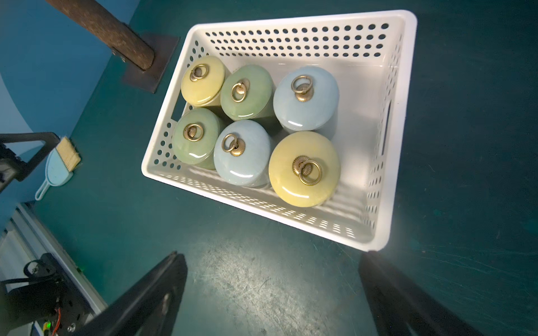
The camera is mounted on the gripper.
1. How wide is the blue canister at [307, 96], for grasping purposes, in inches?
about 3.1 in
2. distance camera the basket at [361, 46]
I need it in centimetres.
about 27.2 cm
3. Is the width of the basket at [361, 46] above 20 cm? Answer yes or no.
yes
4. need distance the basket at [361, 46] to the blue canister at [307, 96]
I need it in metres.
about 0.132 m
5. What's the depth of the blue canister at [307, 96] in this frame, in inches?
about 8.7 in
